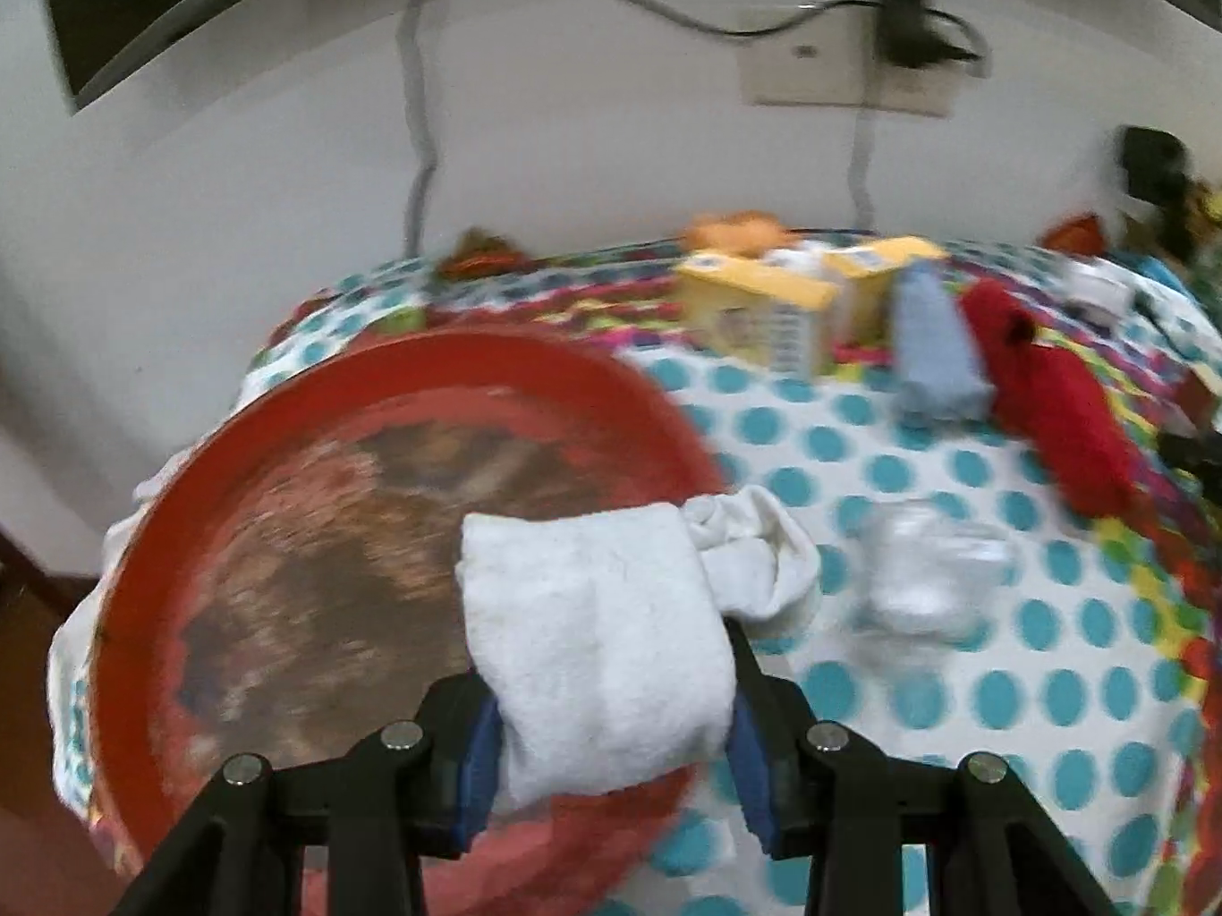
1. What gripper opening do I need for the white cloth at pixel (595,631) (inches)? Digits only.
1.8
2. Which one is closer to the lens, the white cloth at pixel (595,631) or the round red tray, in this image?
white cloth
